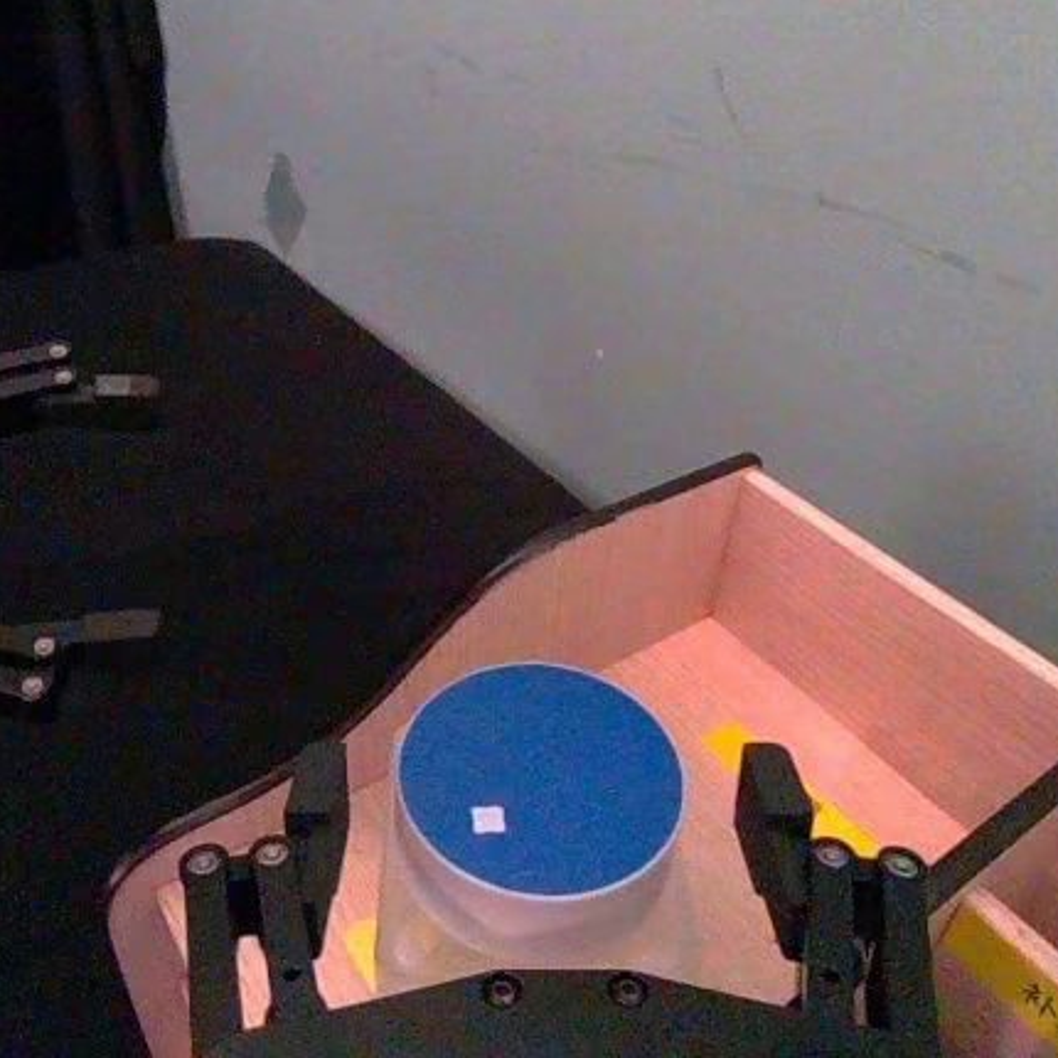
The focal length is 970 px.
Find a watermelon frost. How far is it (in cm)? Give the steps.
Pixel: (537, 808)
Edge pixels: (395, 829), (683, 814)
Size in pixels = √((683 − 395)² + (829 − 814)²) = 288 px
Real size ≈ 4.8 cm
Depth = focal length × real size / size in pixels = 970 × 4.8 / 288 = 16.2 cm
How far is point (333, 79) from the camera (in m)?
0.58
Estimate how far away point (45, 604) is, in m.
0.41
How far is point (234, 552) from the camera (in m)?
0.45
